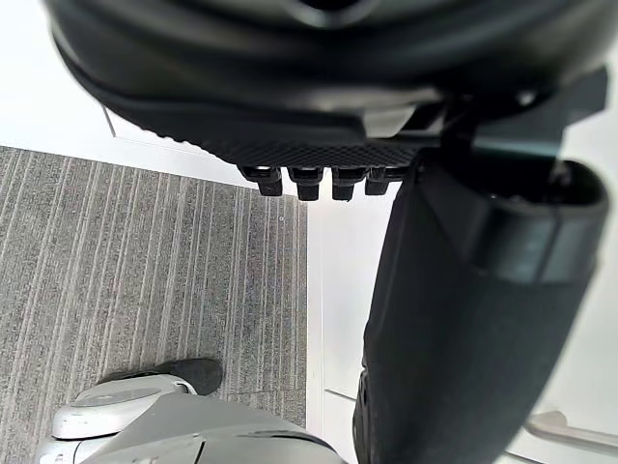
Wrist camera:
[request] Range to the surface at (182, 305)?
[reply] It's roughly 562 mm from the lens.
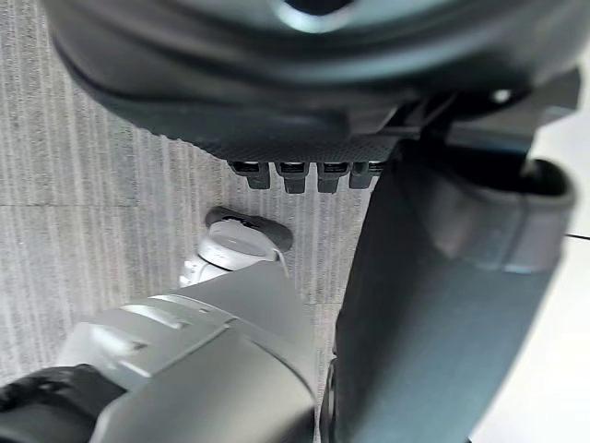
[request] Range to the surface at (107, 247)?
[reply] It's roughly 558 mm from the lens.
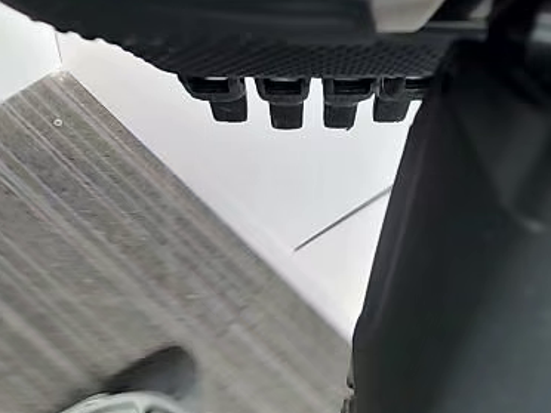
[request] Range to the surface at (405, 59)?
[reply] It's roughly 64 mm from the lens.
